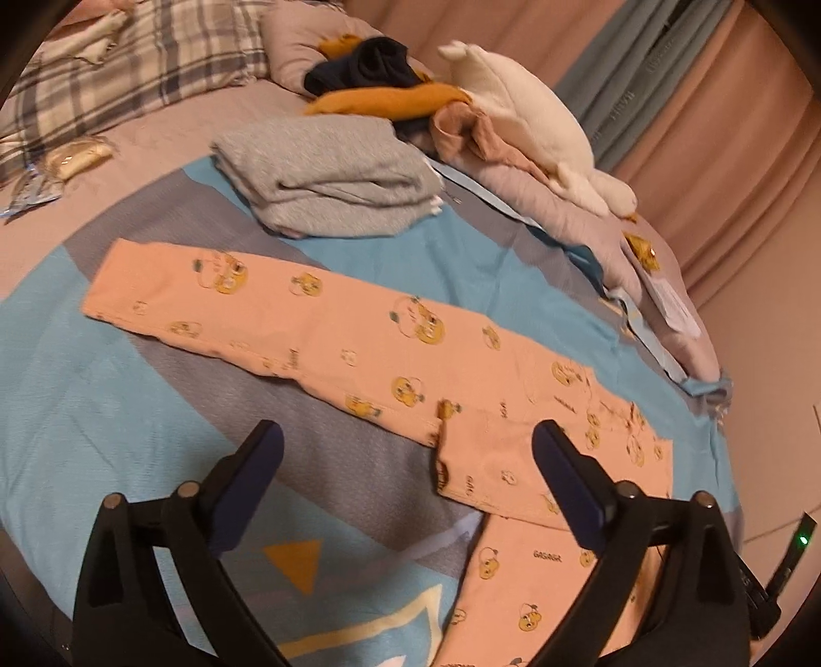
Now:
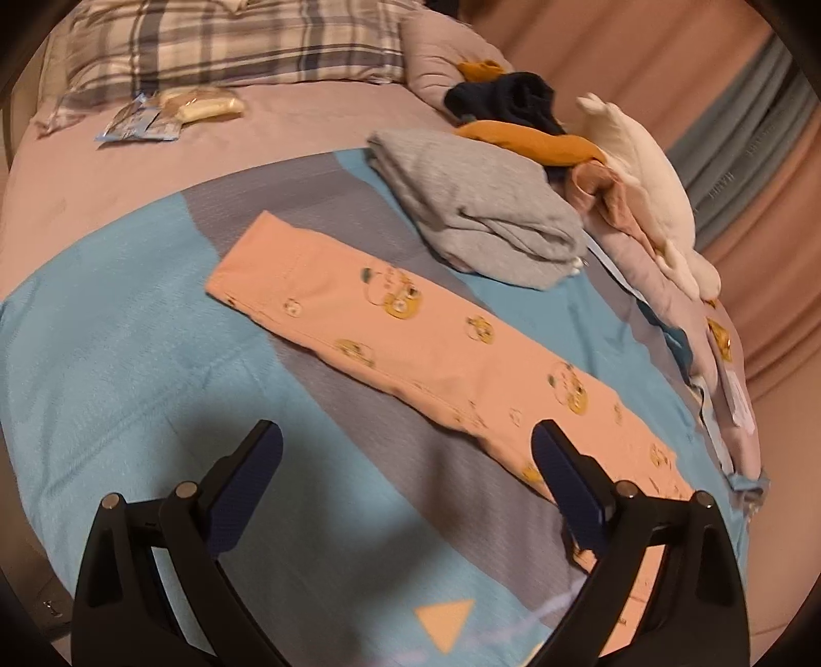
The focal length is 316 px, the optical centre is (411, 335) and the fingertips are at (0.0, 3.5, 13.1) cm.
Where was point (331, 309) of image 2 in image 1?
[169, 301]
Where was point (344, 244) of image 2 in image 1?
[177, 245]
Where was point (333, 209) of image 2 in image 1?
[177, 217]
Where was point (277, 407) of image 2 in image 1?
[136, 387]
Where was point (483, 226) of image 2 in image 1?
[309, 191]
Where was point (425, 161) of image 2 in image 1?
[249, 151]
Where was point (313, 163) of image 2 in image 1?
[165, 182]
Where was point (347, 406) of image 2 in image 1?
[184, 374]
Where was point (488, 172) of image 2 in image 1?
[310, 141]
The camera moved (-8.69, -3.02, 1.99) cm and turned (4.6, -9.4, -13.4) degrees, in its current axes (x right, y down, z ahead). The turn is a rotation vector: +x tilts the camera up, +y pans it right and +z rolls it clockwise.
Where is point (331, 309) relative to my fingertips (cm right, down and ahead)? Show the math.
Match in image 1: (169, 301)
Lens distortion: too large to triangulate
Estimated depth ≈ 18.6 cm
Right of the camera ≈ -4.9 cm
Down from the camera ≈ -1.6 cm
Offset = (right, down, depth) - fingertips = (-4.9, -1.6, 18.6) - (0.0, 3.5, 13.1) = (-4.9, -5.1, 5.5) cm
Between the fingers? no
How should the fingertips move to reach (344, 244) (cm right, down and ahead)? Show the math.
Match in image 1: (177, 245)
Lens distortion: too large to triangulate
Estimated depth ≈ 21.0 cm
Right of the camera ≈ -4.7 cm
Down from the camera ≈ -6.3 cm
Offset = (right, down, depth) - fingertips = (-4.7, -6.3, 21.0) - (0.0, 3.5, 13.1) = (-4.7, -9.8, 7.9) cm
Between the fingers? no
